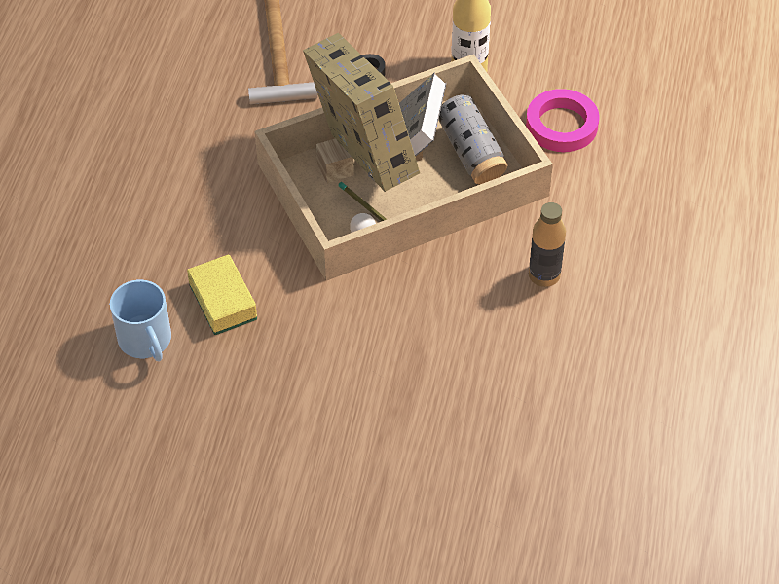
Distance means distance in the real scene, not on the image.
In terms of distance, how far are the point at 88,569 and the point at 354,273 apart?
604mm

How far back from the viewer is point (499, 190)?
2.58 meters

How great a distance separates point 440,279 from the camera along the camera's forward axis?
255.1 cm

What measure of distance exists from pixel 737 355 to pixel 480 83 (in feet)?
2.00

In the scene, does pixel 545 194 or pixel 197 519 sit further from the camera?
pixel 545 194

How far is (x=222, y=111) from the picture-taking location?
2.76m

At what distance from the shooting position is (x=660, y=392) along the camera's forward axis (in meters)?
2.43

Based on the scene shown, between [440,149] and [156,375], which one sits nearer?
[156,375]

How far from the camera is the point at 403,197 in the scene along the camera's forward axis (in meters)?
2.65

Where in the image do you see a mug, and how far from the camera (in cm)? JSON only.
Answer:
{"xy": [140, 319], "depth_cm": 250.3}

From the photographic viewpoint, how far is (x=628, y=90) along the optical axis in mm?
2786

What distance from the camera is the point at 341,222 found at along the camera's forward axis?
261.5 centimetres

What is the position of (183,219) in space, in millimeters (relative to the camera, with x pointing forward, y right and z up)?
(2623, -316, 111)

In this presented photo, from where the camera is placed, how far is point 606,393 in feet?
7.96

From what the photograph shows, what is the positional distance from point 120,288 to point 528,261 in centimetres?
60.9

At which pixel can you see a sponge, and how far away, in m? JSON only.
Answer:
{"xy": [222, 294], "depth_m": 2.488}

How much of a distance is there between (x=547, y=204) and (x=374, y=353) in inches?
12.94

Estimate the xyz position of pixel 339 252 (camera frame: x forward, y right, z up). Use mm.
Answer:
(2512, -74, 58)
